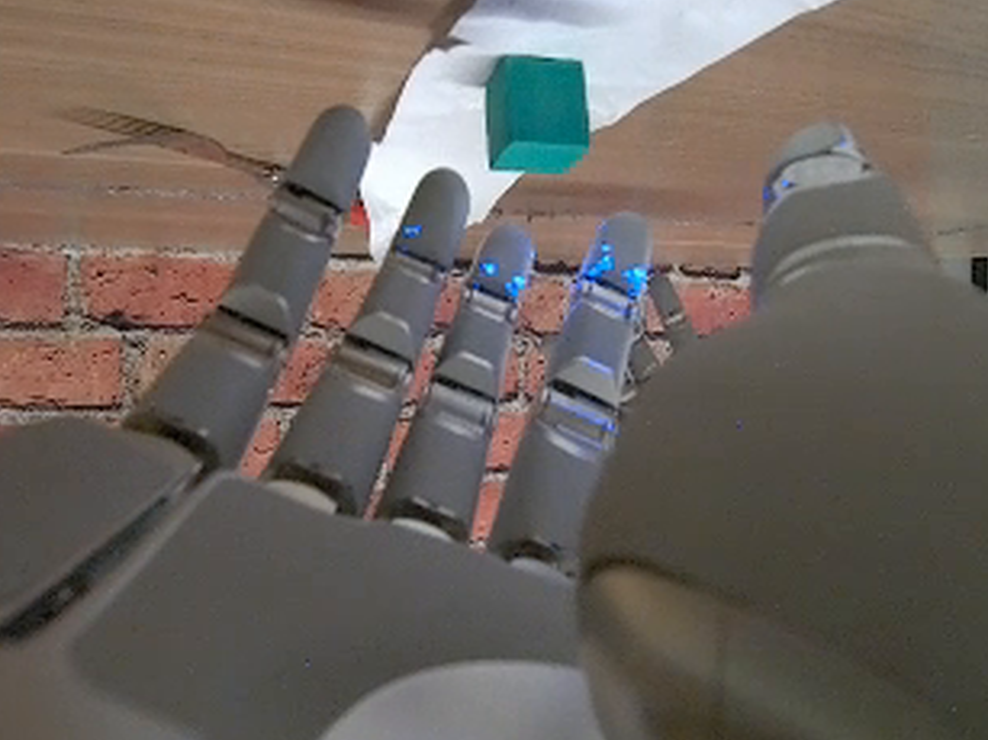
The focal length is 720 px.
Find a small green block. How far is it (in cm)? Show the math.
Location: (535, 107)
Opposite edges: (487, 114), (587, 114)
Apparent size = 587 - 487 = 100 px
Real size: about 3.1 cm
Depth = focal length * real size / apparent size = 720 * 3.1 / 100 = 22.3 cm
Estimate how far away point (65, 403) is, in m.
0.631
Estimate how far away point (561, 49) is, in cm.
21.1
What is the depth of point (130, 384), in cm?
64.8
